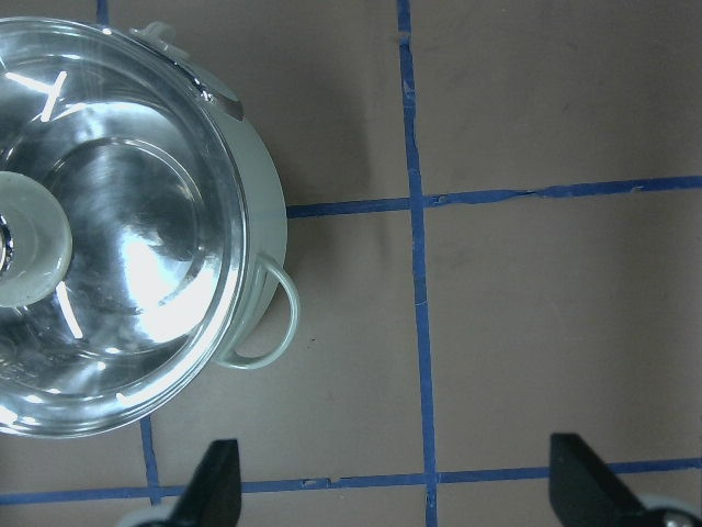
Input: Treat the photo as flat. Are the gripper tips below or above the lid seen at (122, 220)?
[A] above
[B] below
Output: B
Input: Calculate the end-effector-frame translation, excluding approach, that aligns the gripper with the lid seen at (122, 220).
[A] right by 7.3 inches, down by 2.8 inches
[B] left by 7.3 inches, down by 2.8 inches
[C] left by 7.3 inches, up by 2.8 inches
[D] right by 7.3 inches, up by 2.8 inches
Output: C
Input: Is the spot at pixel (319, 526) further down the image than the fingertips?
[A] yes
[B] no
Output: A
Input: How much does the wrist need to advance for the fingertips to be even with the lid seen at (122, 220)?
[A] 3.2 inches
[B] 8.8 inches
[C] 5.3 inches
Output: B
